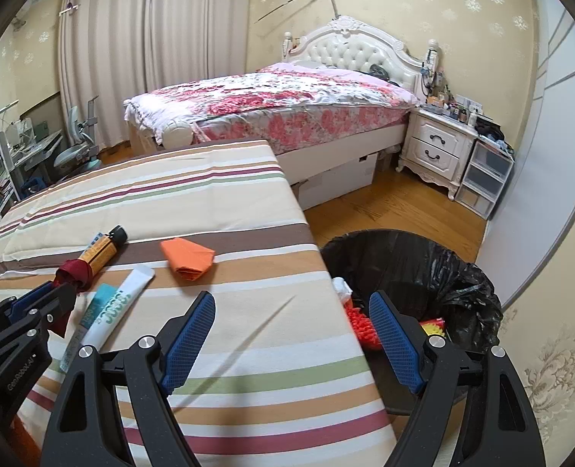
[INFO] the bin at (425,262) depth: 317 mm
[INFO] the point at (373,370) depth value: 235 mm
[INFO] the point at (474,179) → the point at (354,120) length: 1063 mm
